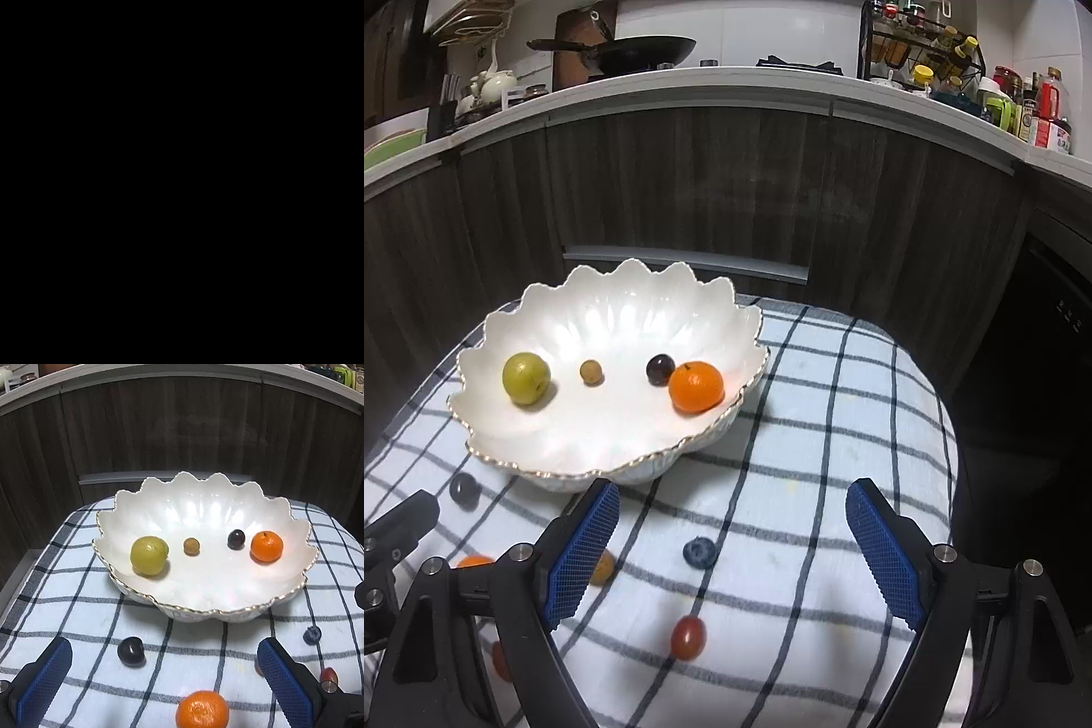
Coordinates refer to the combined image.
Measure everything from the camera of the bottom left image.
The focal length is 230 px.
What's the range from the camera to the small brown fruit at (191, 546)? 310 millimeters.
What distance separates the dark grape at (237, 538) from the camera? 321 millimeters.
Tell me the distance from the viewpoint to the blueberry at (312, 634). 212 millimeters.
How distant is the blueberry at (312, 634) from the mandarin at (267, 546)? 129 millimeters.
